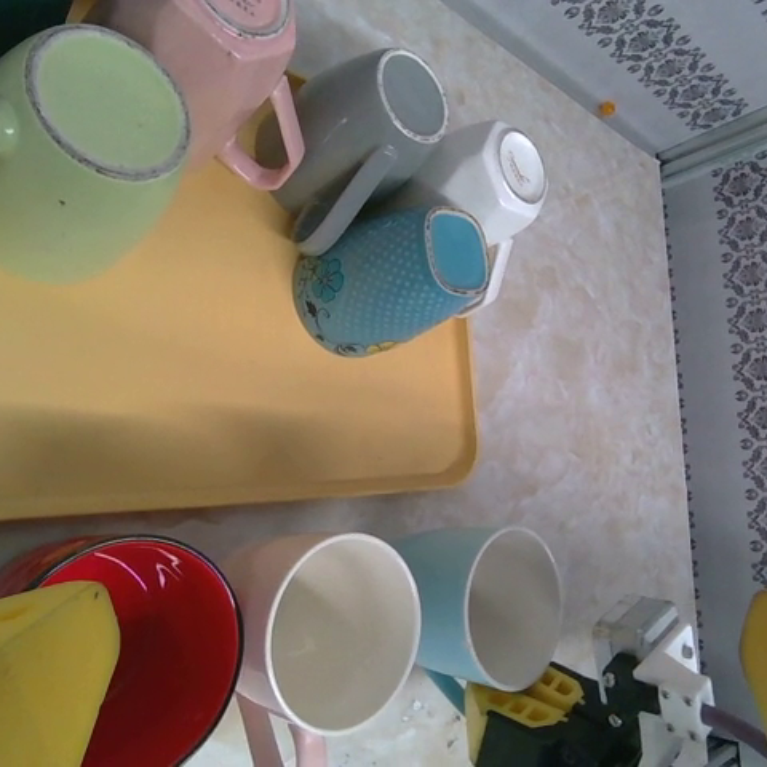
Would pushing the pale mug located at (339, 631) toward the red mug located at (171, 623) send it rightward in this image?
no
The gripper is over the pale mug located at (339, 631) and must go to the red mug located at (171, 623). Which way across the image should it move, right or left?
left
